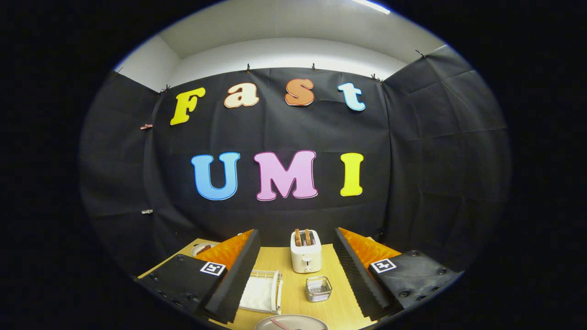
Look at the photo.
**Question:** Is the surface at (x=256, y=168) out past 100 cm from the camera? Answer in JSON.
**Answer:** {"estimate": false}

**Question:** So how far away from us is the surface at (x=226, y=87) in this picture in centimetres? Answer in JSON.
**Answer:** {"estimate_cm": 80.3}

**Question:** distance from camera to the surface at (x=188, y=124) in centimetres? Answer in JSON.
**Answer:** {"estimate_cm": 76.5}

**Question:** Tell me the distance from the viewpoint to the surface at (x=330, y=245). Answer in centimetres. Answer in JSON.
**Answer:** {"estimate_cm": 74.1}

**Question:** Find the distance between the surface at (x=361, y=200) and the camera. Answer in centimetres. Answer in JSON.
**Answer:** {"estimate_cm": 89.3}

